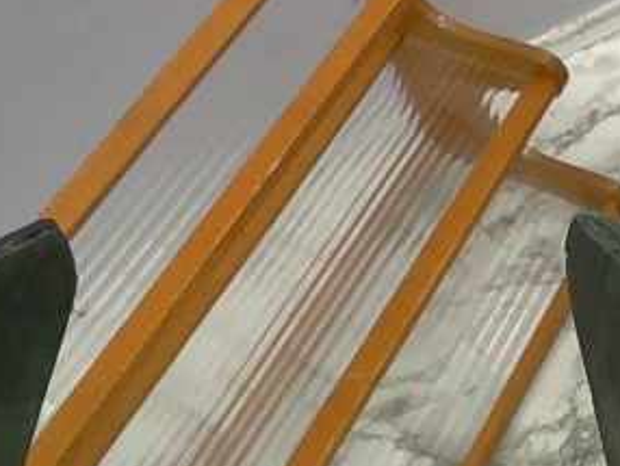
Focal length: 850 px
In the comparison between the point at (252, 31) and the point at (445, 462), the closer to the camera is the point at (252, 31).
The point at (185, 254) is at a depth of 0.421 metres.
The point at (467, 365) is at a depth of 0.639 metres.
